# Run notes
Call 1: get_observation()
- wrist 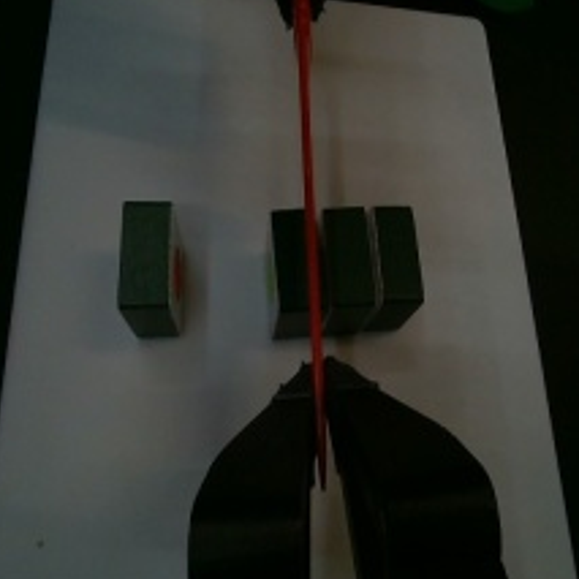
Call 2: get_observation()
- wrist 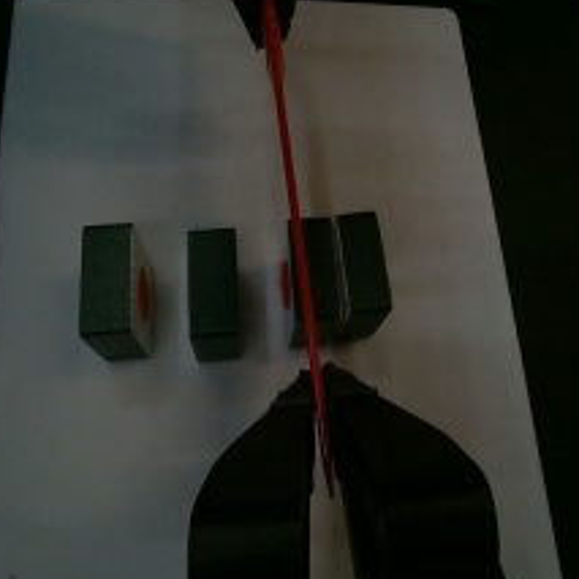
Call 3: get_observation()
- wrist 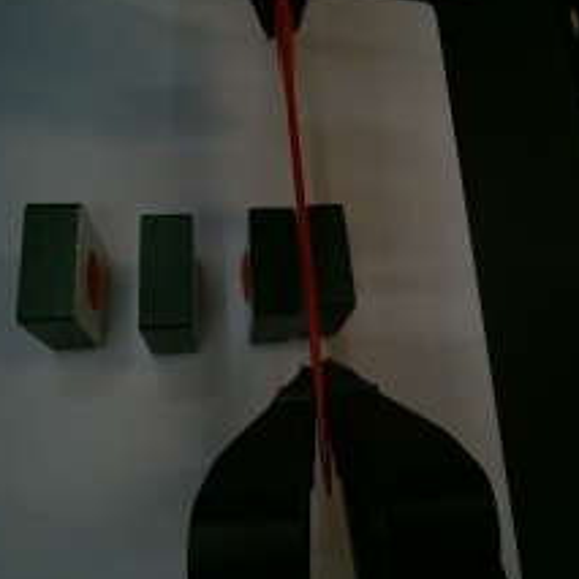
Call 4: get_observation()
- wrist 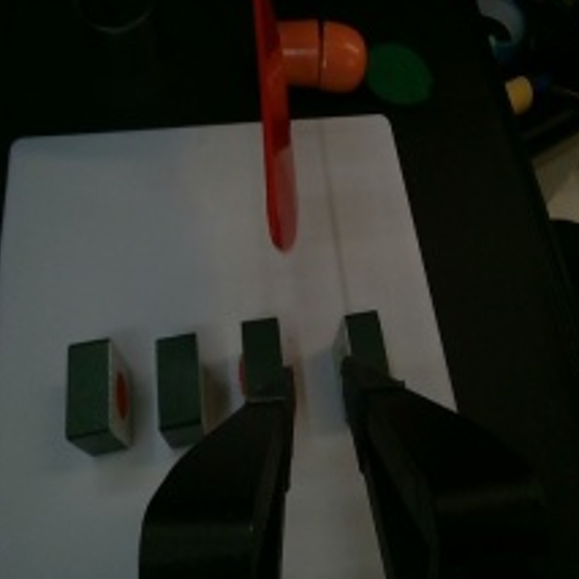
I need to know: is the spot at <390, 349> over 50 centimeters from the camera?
Nope.
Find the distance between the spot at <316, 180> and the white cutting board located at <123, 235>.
11.8 centimeters.
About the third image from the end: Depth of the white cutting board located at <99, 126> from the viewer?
20.8 centimeters.
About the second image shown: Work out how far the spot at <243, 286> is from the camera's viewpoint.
19.1 centimeters.
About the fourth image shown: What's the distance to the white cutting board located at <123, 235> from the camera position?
24.5 centimeters.
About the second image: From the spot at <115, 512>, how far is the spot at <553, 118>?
26.9 centimeters.
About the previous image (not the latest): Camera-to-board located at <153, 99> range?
20.1 centimeters.
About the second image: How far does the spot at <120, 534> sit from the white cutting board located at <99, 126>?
14.0 centimeters.
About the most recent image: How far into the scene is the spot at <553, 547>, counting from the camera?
20.4 centimeters.
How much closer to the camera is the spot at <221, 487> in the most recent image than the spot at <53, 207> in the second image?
12.0 centimeters.
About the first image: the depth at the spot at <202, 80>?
21.6 centimeters.
